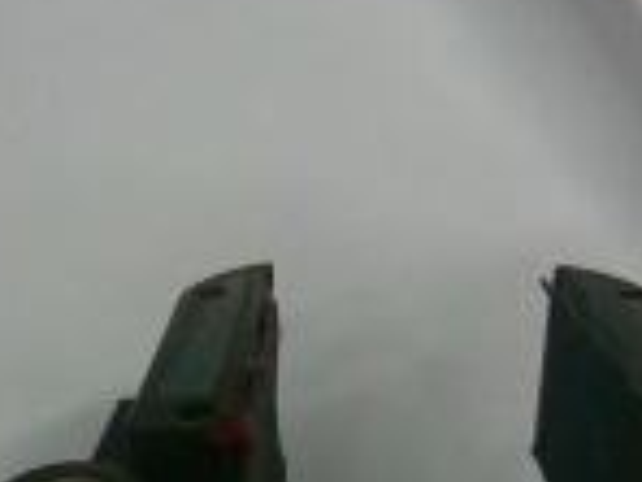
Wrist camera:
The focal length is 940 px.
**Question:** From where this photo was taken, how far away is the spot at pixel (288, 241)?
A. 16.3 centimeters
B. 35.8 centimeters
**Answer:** A

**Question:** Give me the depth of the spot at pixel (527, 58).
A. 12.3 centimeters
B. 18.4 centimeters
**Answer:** B

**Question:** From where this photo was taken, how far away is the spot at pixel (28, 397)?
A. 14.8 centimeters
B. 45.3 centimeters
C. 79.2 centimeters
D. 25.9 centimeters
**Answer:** A

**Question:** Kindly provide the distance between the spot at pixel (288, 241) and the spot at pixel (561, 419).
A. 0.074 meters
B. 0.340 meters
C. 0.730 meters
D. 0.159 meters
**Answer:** A

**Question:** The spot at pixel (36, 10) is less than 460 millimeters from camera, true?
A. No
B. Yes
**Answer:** B

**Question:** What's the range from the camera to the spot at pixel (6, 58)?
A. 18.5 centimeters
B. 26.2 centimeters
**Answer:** A

